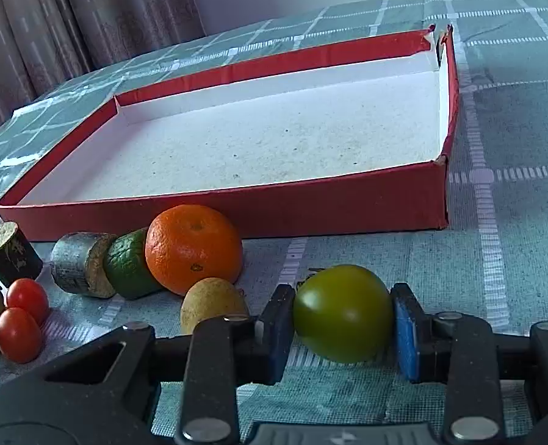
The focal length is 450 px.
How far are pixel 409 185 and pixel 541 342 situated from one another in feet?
0.378

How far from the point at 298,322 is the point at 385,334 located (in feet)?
0.084

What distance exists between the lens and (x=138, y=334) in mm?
92

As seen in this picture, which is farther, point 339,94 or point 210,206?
point 339,94

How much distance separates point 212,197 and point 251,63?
0.671ft

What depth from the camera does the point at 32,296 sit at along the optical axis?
0.228 meters

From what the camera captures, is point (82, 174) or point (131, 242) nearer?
point (131, 242)

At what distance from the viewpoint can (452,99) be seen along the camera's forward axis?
218 millimetres

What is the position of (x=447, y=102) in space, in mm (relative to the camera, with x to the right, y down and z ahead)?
(100, -70, 245)

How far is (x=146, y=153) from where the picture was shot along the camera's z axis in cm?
37.0

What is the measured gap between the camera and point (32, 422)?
5.8 centimetres

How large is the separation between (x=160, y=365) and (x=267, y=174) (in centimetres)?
20.1

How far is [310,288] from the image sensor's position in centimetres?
13.3

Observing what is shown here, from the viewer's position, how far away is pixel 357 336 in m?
0.125

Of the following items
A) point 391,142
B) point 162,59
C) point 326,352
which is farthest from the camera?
point 162,59

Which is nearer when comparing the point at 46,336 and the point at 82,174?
the point at 46,336

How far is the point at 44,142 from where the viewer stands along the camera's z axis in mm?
527

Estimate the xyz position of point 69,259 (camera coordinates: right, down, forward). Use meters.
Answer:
(-0.108, 0.021, 0.222)

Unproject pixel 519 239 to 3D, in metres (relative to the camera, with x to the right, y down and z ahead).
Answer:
(0.104, 0.009, 0.174)

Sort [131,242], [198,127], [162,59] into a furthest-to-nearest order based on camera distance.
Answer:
1. [162,59]
2. [198,127]
3. [131,242]

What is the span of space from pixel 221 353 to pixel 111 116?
406 mm

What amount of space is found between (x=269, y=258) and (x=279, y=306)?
10.0 cm

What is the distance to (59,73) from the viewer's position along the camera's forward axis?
1.031 metres
